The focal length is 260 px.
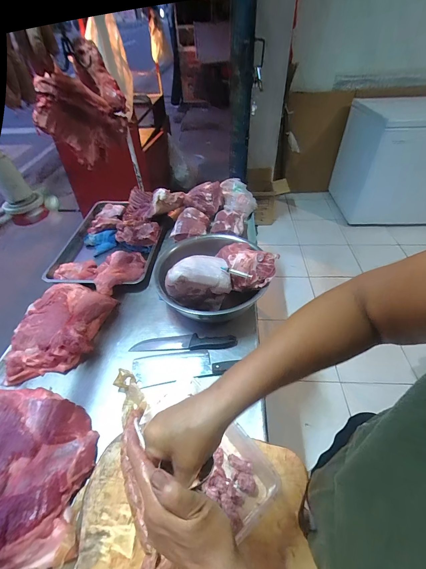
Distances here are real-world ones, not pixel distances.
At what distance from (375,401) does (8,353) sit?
135.8cm

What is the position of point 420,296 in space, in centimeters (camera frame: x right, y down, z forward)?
(18.8, 1.0, 24.0)

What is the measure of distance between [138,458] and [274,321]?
4.633 ft

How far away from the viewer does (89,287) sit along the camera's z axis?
96.8cm

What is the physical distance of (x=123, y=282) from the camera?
941mm

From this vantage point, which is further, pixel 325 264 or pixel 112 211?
pixel 325 264

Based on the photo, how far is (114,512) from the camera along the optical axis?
0.457 meters

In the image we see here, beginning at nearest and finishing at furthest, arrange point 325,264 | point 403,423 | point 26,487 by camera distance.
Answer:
point 403,423 → point 26,487 → point 325,264

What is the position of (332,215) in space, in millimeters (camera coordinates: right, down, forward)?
(1057, -612, 2336)

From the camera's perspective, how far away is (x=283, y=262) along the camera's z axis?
6.536ft

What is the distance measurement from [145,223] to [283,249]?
4.151 feet

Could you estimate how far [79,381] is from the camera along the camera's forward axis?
0.720 m

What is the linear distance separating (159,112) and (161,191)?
1458 mm

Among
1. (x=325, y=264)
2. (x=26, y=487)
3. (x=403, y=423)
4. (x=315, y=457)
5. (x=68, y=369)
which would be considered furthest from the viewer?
(x=325, y=264)

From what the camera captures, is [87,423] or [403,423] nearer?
[403,423]

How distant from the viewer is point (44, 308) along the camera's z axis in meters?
0.841

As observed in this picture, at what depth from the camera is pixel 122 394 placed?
0.704m

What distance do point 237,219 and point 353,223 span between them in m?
1.648

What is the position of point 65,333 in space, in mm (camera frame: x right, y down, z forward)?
(-415, 138, 745)

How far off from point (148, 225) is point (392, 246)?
6.377 ft

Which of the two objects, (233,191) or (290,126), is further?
(290,126)

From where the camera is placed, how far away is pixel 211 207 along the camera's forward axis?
120.4cm

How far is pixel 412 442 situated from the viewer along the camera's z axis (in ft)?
0.640
